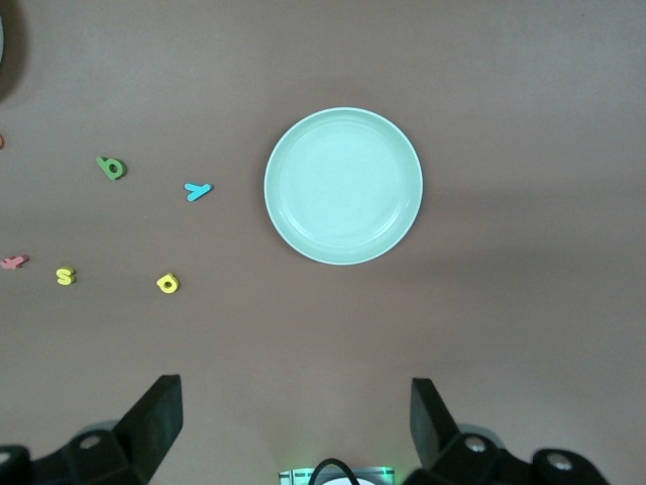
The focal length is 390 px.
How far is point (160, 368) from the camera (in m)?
0.599
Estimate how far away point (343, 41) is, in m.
0.462
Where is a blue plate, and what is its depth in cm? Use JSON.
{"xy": [344, 174], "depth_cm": 50.5}
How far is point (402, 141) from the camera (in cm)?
47.5
